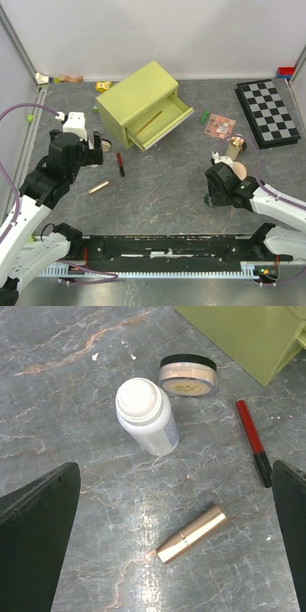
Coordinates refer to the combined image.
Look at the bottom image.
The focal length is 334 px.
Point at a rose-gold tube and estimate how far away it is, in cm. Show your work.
Location: (192, 533)
Edge pixels: (158, 557), (222, 511)
Size in pixels = sqrt((222 - 158)**2 + (557 - 511)**2) = 79 px
Real size ~ 7.9 cm
Depth = focal length * real size / size in pixels = 334 * 7.9 / 79 = 33.4 cm
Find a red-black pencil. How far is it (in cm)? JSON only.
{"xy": [253, 441], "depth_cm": 36.3}
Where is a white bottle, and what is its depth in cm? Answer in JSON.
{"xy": [147, 415], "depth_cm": 23.9}
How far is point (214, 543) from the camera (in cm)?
35.2
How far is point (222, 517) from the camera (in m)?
0.340
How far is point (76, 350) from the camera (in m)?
0.411
